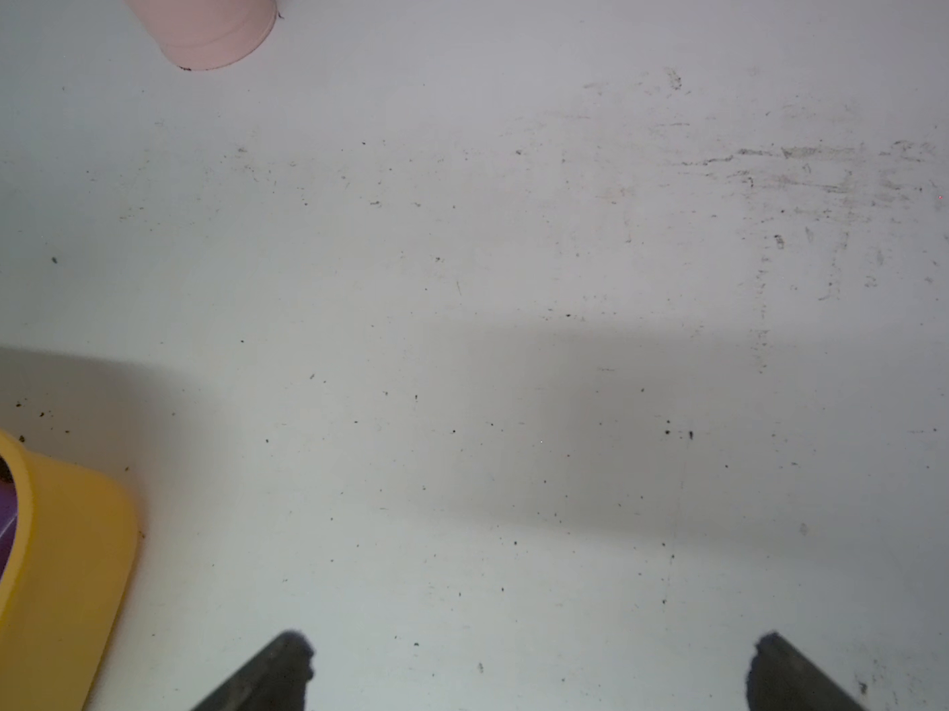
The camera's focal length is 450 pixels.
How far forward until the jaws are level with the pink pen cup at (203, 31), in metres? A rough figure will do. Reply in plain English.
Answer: For the fingertips to be even with the pink pen cup at (203, 31), the arm must advance 0.33 metres.
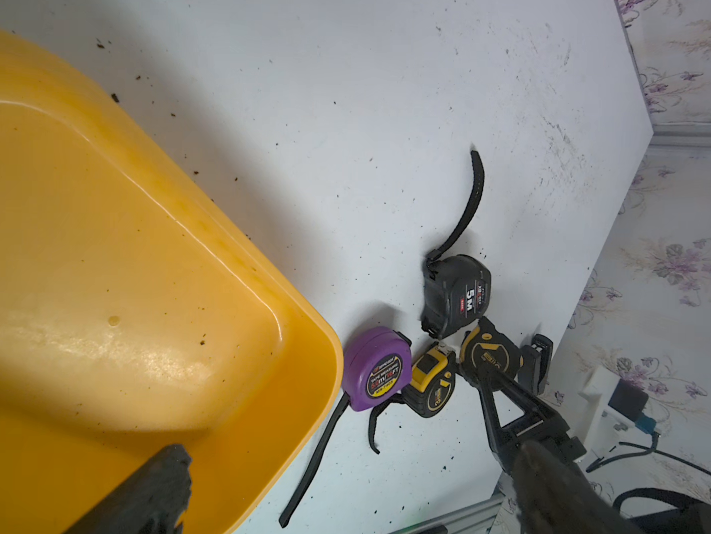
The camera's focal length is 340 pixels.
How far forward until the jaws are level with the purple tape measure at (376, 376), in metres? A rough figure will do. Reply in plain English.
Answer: For the fingertips to be even with the purple tape measure at (376, 376), the arm must advance 0.17 metres.
